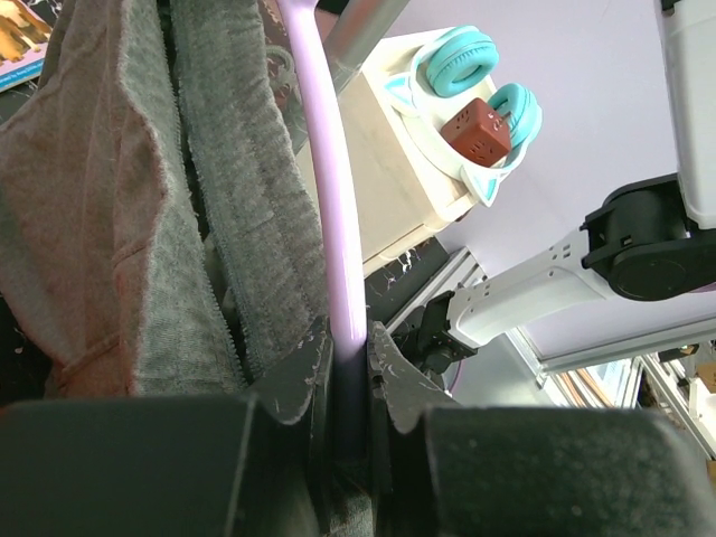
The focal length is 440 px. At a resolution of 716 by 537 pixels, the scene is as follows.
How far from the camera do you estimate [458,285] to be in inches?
32.47

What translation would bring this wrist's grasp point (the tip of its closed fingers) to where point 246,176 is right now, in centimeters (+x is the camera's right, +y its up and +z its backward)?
(-4.2, 5.7, -2.2)

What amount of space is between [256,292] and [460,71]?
1.484 feet

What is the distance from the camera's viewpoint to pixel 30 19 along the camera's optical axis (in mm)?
517

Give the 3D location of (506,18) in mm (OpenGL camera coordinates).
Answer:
(225, 390, -663)

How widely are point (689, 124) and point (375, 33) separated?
0.226m

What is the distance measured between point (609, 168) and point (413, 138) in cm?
40.2

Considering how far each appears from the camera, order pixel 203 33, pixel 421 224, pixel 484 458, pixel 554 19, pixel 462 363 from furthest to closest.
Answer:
pixel 462 363 → pixel 554 19 → pixel 421 224 → pixel 203 33 → pixel 484 458

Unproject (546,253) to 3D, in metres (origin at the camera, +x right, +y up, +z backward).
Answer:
(0.193, 0.020, -0.448)

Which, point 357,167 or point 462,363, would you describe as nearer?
point 357,167

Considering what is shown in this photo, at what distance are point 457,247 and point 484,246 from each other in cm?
5.6

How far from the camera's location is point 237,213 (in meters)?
0.170

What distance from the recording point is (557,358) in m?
0.863

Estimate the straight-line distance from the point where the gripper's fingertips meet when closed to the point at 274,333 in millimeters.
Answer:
32

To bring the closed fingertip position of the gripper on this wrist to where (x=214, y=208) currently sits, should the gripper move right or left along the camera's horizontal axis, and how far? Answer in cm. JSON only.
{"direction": "left", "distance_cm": 5.6}

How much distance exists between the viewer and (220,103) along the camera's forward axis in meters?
0.179

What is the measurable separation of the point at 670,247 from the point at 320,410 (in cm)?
35.7

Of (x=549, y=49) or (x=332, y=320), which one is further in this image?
(x=549, y=49)

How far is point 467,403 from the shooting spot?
693 mm

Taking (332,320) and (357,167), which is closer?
(332,320)

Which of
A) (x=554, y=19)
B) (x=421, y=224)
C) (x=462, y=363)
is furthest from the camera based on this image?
(x=462, y=363)

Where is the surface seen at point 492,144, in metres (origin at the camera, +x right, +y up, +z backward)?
(0.144, 0.138, -0.470)

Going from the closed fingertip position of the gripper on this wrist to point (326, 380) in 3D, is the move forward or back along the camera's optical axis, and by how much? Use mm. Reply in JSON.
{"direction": "back", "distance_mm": 51}

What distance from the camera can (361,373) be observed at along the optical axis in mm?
120

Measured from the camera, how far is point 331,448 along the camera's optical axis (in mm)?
115

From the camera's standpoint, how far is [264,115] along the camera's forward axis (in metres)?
0.171

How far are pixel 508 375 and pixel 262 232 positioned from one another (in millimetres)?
751
